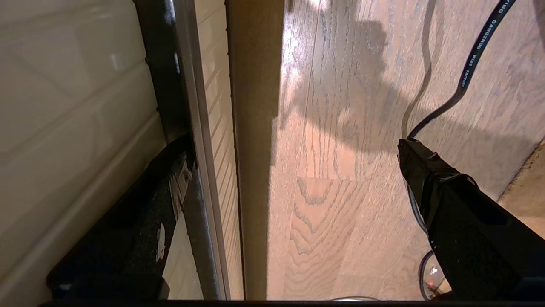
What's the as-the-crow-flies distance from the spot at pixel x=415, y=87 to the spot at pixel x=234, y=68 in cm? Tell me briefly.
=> 23.8 centimetres
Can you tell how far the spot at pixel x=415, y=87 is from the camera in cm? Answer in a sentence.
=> Its depth is about 36.4 centimetres.
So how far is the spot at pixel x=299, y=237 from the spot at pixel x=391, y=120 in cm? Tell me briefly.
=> About 33.6 centimetres, straight-line.
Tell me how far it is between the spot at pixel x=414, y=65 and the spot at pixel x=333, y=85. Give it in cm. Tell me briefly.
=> 10.1 centimetres
